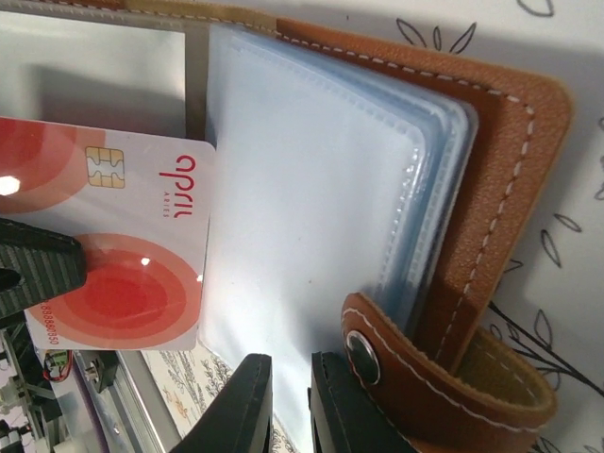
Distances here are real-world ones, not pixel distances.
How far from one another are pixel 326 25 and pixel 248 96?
0.021 metres

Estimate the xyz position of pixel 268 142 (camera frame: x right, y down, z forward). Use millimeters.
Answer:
(-7, -17, 84)

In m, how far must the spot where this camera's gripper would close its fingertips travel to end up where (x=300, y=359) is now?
0.004

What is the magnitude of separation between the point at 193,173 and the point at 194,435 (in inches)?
2.52

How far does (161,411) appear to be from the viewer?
0.777ft

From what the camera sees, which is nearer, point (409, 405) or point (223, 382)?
point (409, 405)

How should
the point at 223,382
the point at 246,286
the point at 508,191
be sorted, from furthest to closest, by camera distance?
the point at 223,382
the point at 246,286
the point at 508,191

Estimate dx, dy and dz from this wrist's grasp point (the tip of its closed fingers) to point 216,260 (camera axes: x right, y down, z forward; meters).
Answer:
(-0.024, -0.025, 0.022)

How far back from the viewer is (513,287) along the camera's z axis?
2.57 inches

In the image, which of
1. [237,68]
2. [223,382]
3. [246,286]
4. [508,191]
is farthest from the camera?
[223,382]

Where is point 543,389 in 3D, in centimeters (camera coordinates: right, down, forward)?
(3.6, 2.4, 6.1)

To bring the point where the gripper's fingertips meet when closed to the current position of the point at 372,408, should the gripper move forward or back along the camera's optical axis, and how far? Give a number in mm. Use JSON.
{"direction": "back", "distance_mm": 30}

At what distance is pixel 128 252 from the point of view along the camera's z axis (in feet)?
0.374

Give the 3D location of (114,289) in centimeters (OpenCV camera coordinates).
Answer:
(-5.7, 1.9, 12.1)

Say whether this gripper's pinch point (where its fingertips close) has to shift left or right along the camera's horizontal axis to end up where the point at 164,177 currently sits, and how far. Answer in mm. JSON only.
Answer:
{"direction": "left", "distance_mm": 34}

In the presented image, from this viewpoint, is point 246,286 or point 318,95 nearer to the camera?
point 318,95

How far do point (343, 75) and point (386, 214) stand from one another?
0.077ft

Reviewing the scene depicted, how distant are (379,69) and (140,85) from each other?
0.190ft

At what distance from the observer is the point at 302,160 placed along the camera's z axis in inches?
3.06

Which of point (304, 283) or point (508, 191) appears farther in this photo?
point (304, 283)

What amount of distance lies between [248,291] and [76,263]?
0.155 ft

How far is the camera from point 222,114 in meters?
0.094

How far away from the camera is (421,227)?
0.063 meters

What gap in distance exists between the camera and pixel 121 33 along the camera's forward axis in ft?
0.289

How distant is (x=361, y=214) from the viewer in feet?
0.229

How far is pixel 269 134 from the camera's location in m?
0.083

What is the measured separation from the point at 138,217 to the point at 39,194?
0.024m
